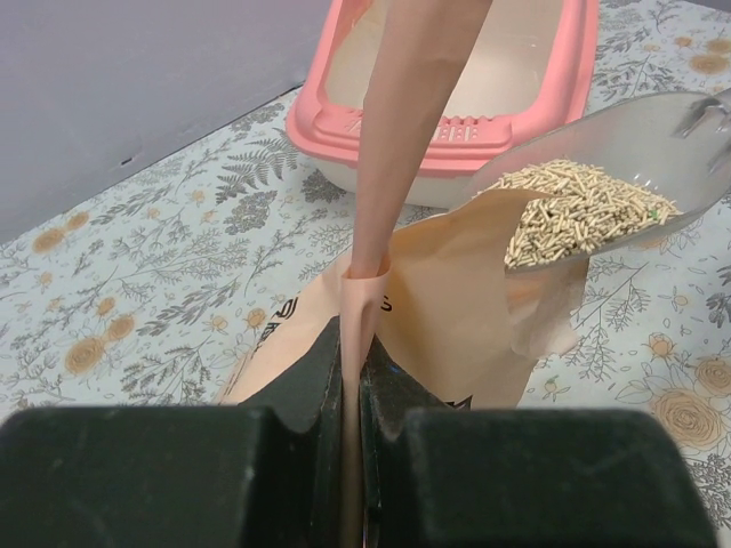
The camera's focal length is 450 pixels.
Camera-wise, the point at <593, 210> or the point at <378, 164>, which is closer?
the point at <378, 164>
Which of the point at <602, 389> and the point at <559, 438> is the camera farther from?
the point at <602, 389>
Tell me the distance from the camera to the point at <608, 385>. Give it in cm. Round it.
around 33 cm
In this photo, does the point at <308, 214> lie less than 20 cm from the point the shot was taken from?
no
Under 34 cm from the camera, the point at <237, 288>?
no
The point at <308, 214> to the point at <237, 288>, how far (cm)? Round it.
around 11 cm
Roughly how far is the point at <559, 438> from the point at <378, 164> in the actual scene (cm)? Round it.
around 7 cm
